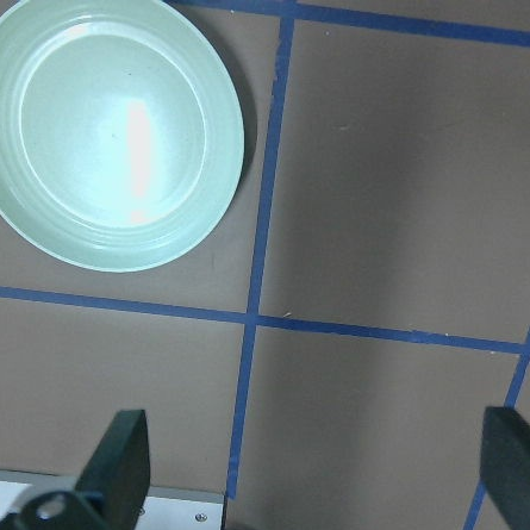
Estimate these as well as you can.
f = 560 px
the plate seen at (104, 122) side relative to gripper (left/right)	left
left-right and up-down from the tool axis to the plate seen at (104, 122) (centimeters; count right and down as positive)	[-14.1, -10.3]
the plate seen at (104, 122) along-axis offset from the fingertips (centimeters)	26.9
